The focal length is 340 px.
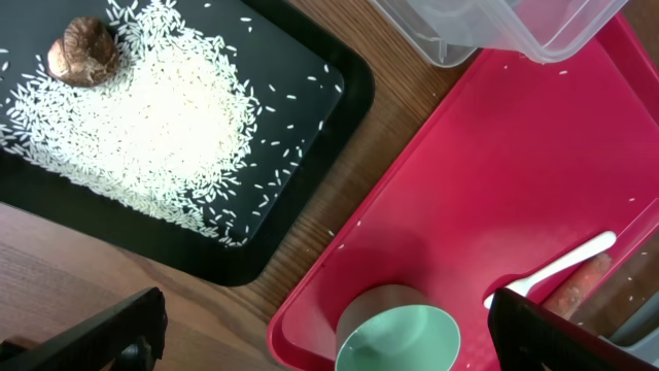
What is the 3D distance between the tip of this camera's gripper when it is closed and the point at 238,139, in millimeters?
178

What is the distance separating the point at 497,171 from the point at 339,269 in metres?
0.170

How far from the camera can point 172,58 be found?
0.712ft

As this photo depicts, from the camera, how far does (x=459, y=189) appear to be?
0.991 feet

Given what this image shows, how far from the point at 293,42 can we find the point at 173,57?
0.262 feet

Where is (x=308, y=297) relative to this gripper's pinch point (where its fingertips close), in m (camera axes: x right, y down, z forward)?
(-0.019, 0.069, 0.215)

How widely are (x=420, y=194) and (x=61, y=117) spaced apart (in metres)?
0.274

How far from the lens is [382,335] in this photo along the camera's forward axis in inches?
13.70

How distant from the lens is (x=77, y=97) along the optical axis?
0.706 ft

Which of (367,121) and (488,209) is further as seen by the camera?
(488,209)

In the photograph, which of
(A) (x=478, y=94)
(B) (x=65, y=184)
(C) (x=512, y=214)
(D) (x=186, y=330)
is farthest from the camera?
(C) (x=512, y=214)

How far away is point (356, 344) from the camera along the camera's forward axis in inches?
13.55

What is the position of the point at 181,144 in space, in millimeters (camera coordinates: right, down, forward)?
(-105, -30, 236)

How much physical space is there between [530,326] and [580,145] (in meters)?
0.312

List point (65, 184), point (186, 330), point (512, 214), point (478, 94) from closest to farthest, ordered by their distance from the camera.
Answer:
point (65, 184) < point (478, 94) < point (186, 330) < point (512, 214)

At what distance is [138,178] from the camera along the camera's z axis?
241mm

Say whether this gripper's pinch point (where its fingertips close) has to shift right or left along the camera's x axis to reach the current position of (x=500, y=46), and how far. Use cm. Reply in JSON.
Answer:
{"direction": "right", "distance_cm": 9.5}

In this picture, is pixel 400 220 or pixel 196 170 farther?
pixel 400 220

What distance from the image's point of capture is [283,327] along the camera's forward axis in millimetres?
316

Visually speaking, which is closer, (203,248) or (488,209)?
(203,248)

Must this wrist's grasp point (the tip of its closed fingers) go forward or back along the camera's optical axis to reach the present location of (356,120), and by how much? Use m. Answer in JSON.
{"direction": "forward", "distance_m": 0.151}

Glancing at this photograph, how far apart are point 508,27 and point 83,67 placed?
22.3 cm

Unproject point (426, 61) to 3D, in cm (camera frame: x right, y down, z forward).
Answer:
(7.4, -9.7, 25.6)

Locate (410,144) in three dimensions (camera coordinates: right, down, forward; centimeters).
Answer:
(6.4, -3.4, 26.9)

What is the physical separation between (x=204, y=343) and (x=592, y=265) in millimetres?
412

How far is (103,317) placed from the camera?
72mm

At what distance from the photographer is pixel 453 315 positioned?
361 mm
